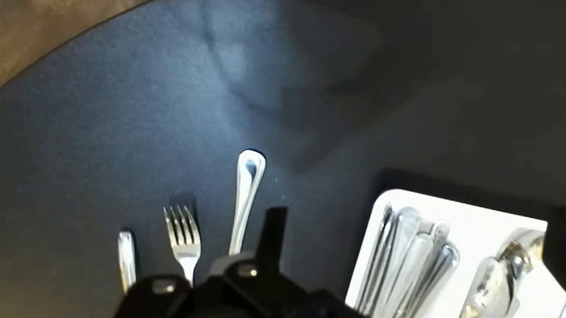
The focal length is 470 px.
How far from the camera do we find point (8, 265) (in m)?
0.417

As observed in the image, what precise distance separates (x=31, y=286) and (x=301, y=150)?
258mm

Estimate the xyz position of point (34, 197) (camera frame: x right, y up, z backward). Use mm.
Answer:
(-199, -32, -403)

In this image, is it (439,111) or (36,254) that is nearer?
(439,111)

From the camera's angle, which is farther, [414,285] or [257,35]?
[414,285]

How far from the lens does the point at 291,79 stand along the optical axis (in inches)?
14.98

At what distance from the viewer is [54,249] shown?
414 millimetres

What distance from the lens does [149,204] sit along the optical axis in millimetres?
405

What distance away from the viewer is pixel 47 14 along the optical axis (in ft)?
4.276

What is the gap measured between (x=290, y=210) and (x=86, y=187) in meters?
0.167

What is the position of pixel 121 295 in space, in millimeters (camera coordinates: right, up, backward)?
(-140, -121, -424)

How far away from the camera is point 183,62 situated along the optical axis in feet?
1.242

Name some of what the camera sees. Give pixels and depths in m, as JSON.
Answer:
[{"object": "fork", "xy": [183, 238], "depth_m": 0.412}, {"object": "knife", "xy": [248, 187], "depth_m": 0.401}]

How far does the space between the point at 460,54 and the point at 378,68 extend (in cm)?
6.8

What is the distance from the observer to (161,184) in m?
0.401

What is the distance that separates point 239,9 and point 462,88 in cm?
18.9

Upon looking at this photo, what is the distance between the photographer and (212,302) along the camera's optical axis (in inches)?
4.45
